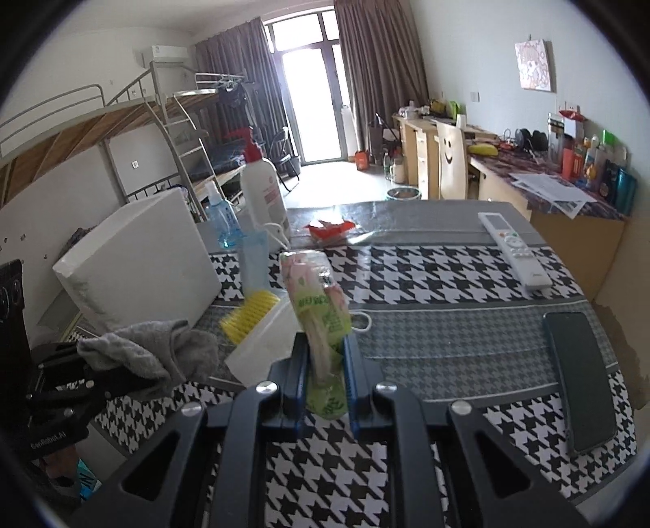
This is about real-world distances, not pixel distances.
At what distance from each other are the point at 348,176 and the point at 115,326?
10.325ft

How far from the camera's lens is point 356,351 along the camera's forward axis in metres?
0.102

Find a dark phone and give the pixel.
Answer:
(581, 366)

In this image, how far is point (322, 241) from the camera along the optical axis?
0.370 meters

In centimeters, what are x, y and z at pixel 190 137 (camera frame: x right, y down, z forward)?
(-117.8, -121.8, 169.4)

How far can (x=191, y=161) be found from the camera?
2982 mm

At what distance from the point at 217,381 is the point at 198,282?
13.4cm

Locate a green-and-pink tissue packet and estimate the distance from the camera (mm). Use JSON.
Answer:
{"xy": [319, 313], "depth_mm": 115}

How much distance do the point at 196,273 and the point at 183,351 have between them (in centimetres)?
17.6

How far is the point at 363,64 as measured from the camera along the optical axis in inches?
97.93

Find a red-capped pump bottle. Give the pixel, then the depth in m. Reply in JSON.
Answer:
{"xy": [264, 191], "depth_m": 0.339}

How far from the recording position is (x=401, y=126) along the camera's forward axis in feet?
7.319

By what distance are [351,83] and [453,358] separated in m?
3.740

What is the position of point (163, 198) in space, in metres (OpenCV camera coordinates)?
(-0.182, -0.088, 0.227)

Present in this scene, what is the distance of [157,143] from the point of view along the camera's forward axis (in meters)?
2.317

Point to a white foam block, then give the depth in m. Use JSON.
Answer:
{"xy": [138, 260], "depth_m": 0.206}

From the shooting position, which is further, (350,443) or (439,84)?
(439,84)

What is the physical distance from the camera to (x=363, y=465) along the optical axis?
14.6cm

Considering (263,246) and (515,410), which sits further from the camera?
(263,246)

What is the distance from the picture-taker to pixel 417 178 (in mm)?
2337
